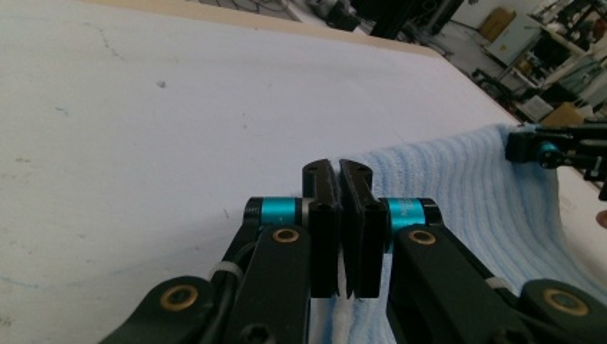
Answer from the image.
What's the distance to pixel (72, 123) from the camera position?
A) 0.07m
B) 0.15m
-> B
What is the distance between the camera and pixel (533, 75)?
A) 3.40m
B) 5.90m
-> A
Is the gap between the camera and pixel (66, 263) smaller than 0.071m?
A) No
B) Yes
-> A
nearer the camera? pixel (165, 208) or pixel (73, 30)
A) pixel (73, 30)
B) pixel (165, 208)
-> B
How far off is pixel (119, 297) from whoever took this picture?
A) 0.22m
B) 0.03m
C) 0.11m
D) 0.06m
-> C
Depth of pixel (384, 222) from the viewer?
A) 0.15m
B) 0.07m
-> B
